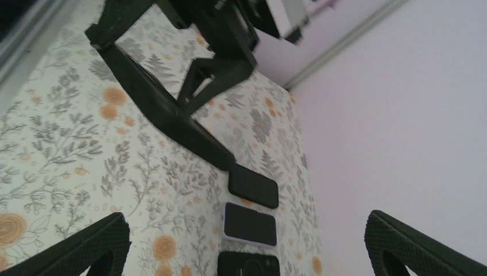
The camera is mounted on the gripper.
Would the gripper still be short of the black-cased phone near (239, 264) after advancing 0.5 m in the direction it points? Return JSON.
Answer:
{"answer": false}
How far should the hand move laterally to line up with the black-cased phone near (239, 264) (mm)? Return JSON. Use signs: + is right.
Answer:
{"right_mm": -19}
